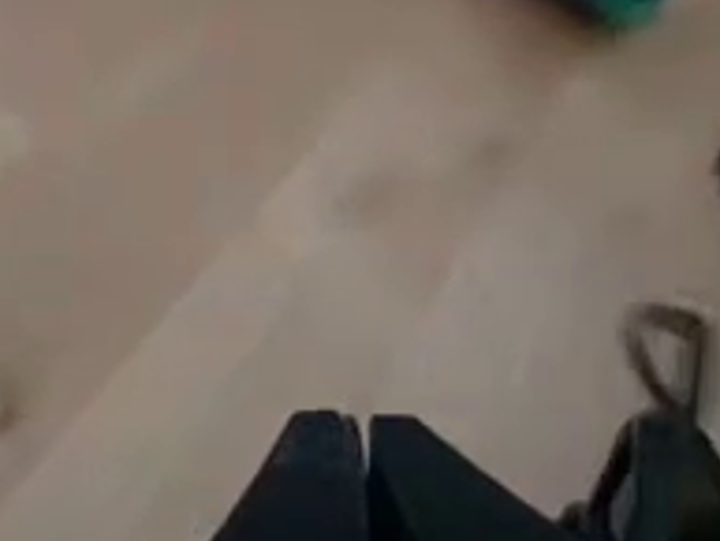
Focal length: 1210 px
Query: Of pixel (255,143) and pixel (598,203), which sits deeper in the scene?
Result: pixel (598,203)
Query: Distance of pixel (207,39) from camera < 17 centimetres? (yes/no)
Result: no
Query: How far from the camera would you say pixel (9,416) is? Round it. Say it as you would aloud.
Result: twenty-one centimetres
Query: Depth to pixel (143,304), please. Round it. Say it as you would aloud.
Result: twenty-three centimetres
Query: Estimate the camera's range to pixel (692,341). Round it. Say it as you would aloud.
Result: thirty-one centimetres
